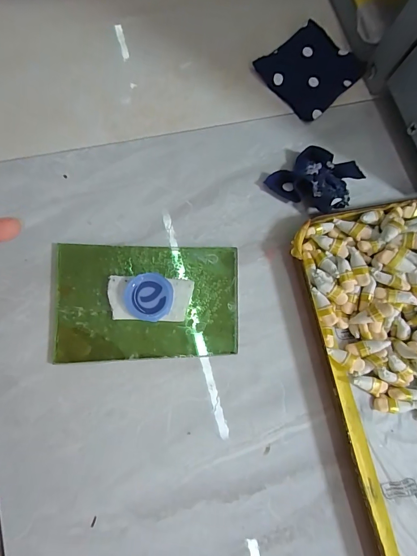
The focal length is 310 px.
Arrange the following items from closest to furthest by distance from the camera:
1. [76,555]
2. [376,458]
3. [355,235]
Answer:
1. [76,555]
2. [376,458]
3. [355,235]

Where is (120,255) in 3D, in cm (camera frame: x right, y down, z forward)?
(-5.2, -1.2, 17.9)

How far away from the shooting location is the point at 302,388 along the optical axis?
17.9cm

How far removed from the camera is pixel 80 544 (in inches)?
5.38

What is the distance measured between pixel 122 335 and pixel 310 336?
0.364 ft

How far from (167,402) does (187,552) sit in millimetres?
72

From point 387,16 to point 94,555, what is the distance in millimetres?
369

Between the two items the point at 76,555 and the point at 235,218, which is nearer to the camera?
the point at 76,555

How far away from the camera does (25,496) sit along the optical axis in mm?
138

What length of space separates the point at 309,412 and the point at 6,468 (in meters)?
0.163

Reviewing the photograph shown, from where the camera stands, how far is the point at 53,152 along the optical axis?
196 mm

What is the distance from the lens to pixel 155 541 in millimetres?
143

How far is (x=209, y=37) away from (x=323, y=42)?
0.273 feet

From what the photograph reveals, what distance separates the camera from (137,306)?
170 millimetres

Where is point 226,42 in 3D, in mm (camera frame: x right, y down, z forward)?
(11, -170, 246)

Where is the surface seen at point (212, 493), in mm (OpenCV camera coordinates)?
(2, 113, 155)

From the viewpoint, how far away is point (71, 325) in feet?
0.533

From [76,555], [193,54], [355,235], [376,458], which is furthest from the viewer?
[193,54]

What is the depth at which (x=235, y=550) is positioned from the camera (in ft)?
0.488

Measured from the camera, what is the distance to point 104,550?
13.8 cm

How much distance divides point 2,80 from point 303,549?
13.09 inches

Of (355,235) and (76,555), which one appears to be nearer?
(76,555)
